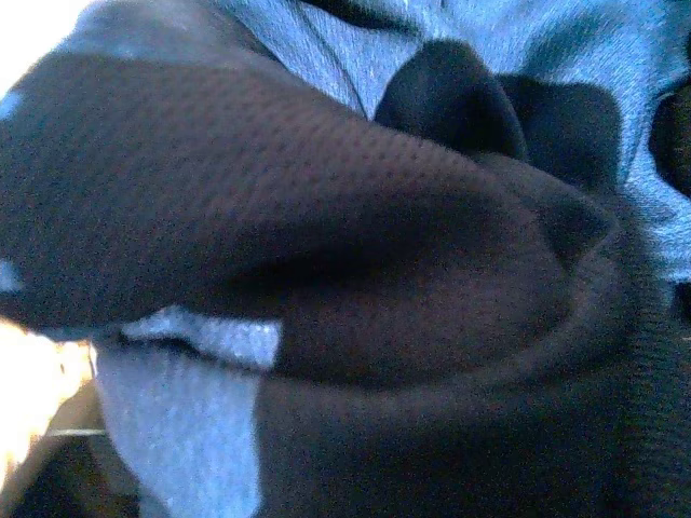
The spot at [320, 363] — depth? The camera is 0.062 meters from the spot at [320, 363].
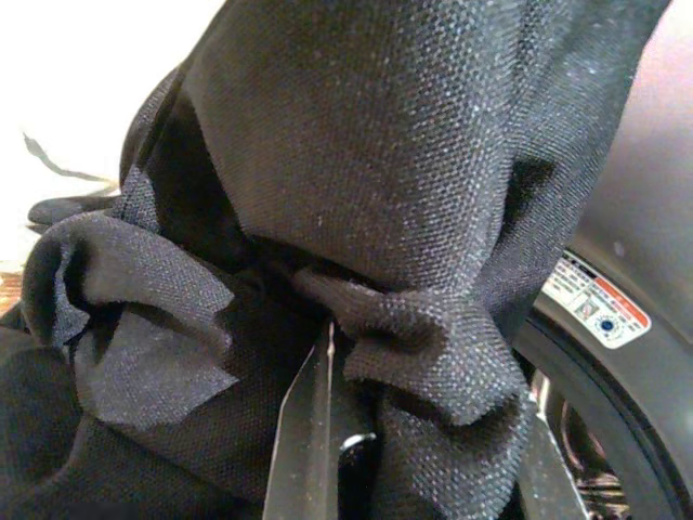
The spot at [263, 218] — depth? The camera is 0.088 meters from the spot at [263, 218].
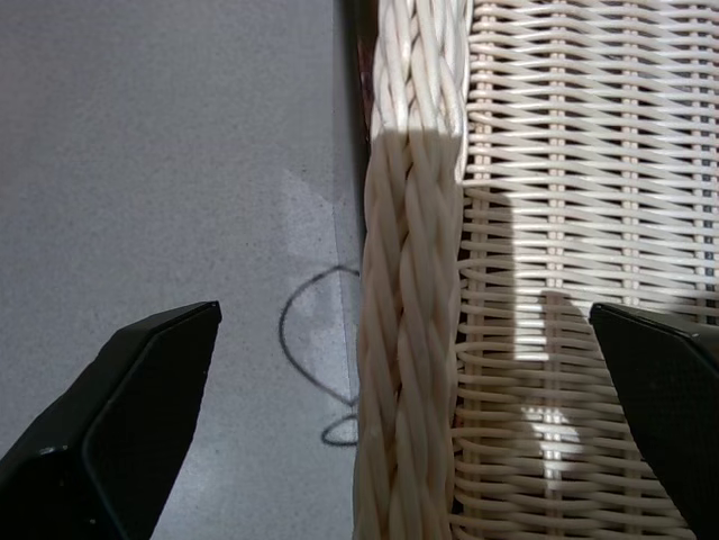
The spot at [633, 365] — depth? The camera is 0.090 meters from the spot at [633, 365].
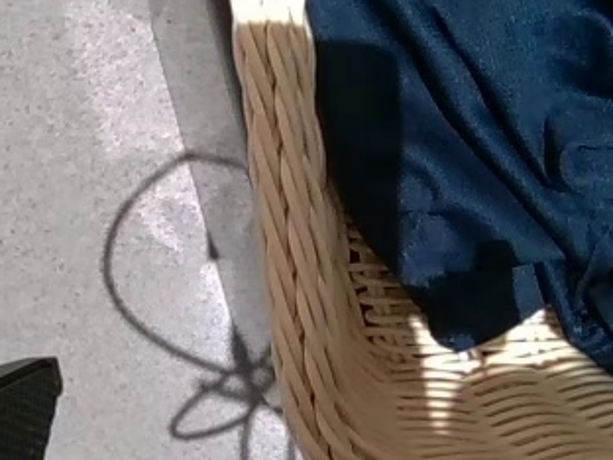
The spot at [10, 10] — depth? The camera is 0.599 meters from the spot at [10, 10].
